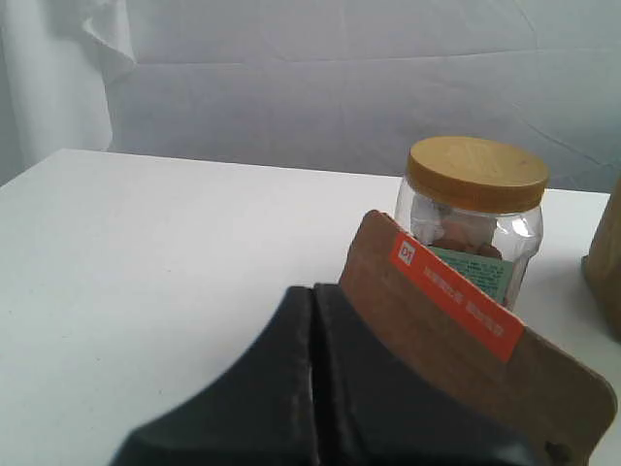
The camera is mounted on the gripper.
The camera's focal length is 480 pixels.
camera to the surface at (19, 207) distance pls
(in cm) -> 54.7 cm
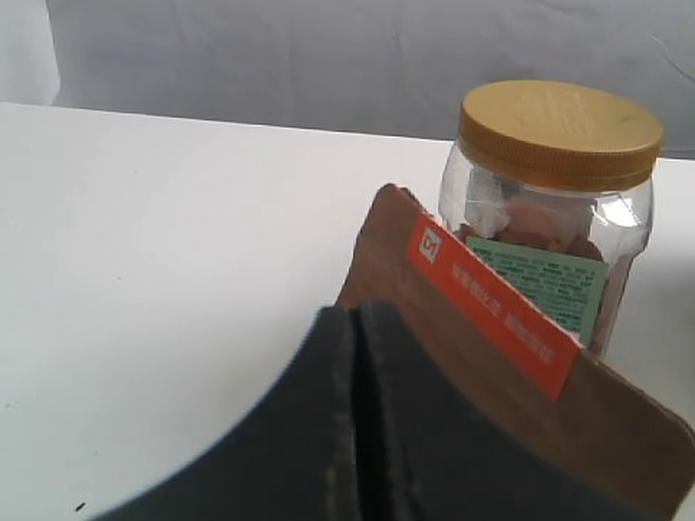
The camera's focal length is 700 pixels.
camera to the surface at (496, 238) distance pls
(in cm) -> 31.8 cm
